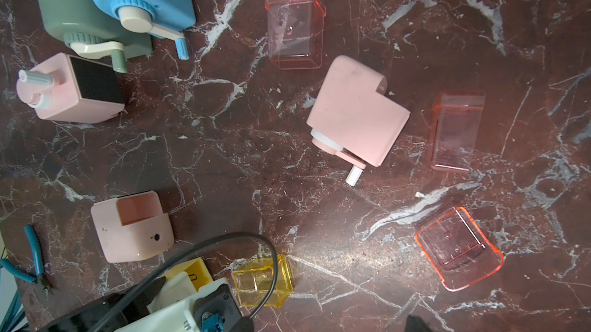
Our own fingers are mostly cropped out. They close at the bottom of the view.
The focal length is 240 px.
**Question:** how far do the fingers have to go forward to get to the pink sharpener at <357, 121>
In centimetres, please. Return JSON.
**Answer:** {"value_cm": 14.4}

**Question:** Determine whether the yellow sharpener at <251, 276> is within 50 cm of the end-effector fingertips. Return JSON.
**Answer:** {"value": true}

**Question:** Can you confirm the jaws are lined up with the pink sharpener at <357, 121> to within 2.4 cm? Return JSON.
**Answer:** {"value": false}

